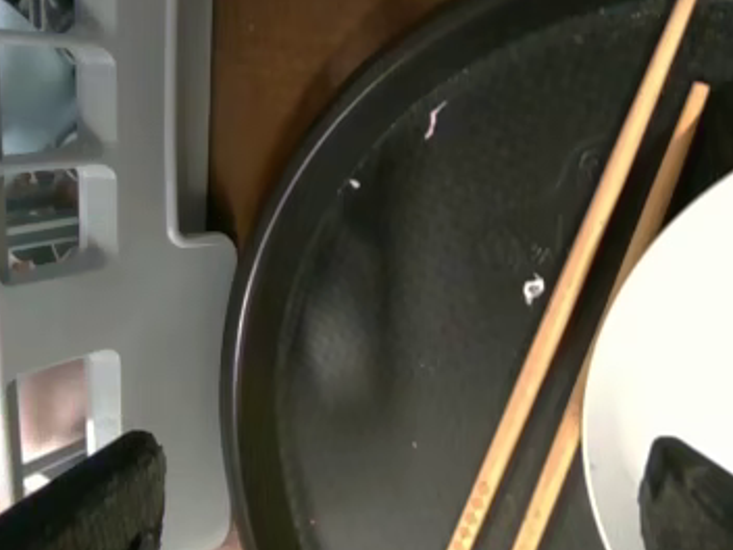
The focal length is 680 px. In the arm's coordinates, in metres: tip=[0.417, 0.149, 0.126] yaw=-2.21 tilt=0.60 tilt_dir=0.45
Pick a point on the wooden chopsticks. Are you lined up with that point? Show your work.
Wooden chopsticks: pixel (565, 303)
Spot straight below the gripper: (608, 292)
Offset right in the picture ≈ -0.017 m
Offset up in the picture ≈ -0.009 m
Picture right, in the arm's axes = (cos(yaw), sin(yaw)) = (cos(-2.21), sin(-2.21)) = (-0.597, -0.803)
Picture up, in the arm's axes = (-sin(yaw), cos(yaw)) = (0.803, -0.597)
Move = offset right · picture right + offset up · picture up = -0.017 · (-0.597, -0.803) + (-0.009) · (0.803, -0.597) = (0.003, 0.019) m
Target = tip + move = (0.417, 0.149) + (0.003, 0.019) = (0.420, 0.168) m
Length of the move = √(0.003² + 0.019²) = 0.019 m
Lined up (within 0.02 m)? 0.019 < 0.02, so yes
